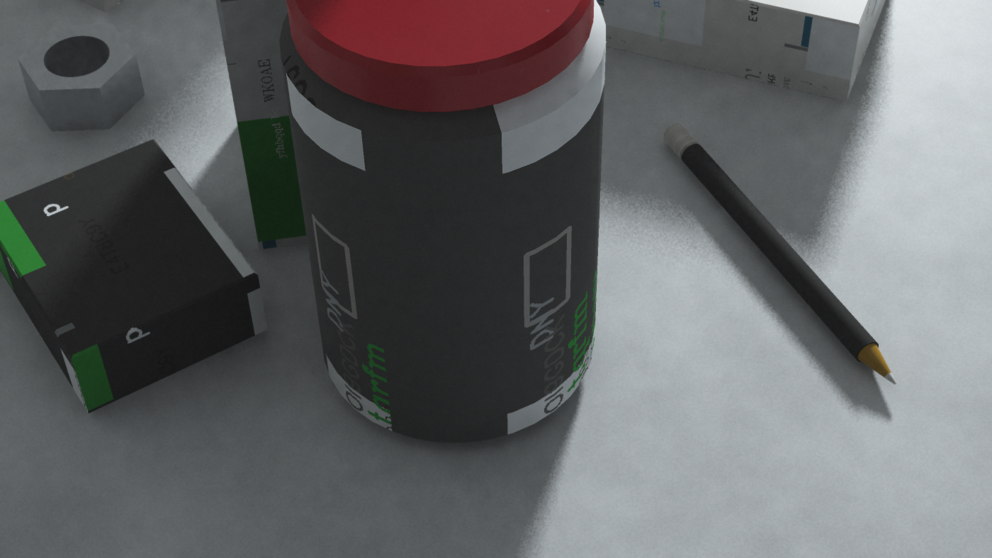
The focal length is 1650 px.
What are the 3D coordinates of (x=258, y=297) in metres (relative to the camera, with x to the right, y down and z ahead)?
(-0.078, 0.006, 0.539)

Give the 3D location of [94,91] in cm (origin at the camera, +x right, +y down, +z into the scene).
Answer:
(-14.8, -6.9, 61.0)

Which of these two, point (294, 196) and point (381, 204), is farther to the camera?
point (294, 196)

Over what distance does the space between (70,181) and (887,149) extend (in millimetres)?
293

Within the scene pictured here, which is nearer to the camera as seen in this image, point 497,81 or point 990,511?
point 497,81

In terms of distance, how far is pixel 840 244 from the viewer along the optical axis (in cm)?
57.5

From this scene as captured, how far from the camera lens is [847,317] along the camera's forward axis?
54.0 centimetres

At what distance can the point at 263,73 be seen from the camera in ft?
1.713

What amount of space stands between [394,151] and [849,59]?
9.81 inches

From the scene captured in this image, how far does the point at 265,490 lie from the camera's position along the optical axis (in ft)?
1.663

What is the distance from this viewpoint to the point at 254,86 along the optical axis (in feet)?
1.722

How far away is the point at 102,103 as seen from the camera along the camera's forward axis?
2.014ft

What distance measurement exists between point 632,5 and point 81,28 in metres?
0.212

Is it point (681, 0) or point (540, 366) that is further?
point (681, 0)

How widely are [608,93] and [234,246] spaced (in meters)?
0.170

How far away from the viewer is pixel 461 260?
452 millimetres

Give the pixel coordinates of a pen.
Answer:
[778,251]

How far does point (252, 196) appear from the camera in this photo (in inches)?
22.00
